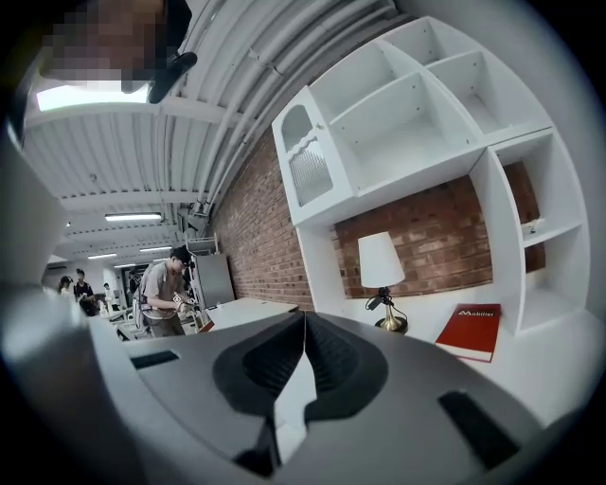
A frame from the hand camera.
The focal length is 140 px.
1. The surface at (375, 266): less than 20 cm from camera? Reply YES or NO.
NO
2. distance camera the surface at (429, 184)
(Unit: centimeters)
40
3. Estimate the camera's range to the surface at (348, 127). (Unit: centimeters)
48
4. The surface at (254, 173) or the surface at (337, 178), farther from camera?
surface at (254, 173)
